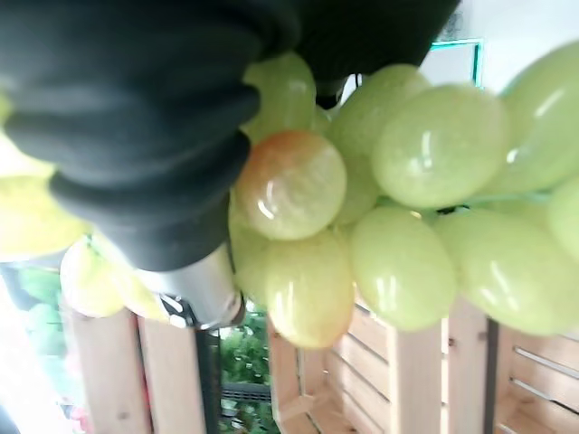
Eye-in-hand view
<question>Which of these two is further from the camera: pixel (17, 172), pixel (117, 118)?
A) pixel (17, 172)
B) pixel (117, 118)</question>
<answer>A</answer>
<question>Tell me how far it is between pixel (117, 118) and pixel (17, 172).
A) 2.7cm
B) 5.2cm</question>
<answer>B</answer>
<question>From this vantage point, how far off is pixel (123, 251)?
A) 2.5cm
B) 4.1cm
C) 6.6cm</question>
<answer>C</answer>
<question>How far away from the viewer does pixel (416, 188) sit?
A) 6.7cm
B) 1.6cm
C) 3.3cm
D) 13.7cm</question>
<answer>A</answer>
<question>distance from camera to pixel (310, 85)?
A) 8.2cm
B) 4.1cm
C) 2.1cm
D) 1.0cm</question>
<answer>A</answer>
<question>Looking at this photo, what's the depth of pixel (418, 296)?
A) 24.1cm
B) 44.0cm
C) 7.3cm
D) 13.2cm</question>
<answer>C</answer>
